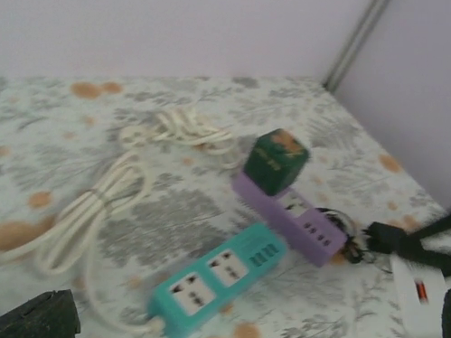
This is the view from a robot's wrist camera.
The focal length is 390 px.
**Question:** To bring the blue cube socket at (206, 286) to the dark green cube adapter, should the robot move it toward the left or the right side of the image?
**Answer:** Right.

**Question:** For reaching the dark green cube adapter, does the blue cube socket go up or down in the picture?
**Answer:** Up.

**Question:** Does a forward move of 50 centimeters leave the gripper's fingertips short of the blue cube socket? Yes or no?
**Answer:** No.

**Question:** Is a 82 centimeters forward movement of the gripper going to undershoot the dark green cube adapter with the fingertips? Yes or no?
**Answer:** No.

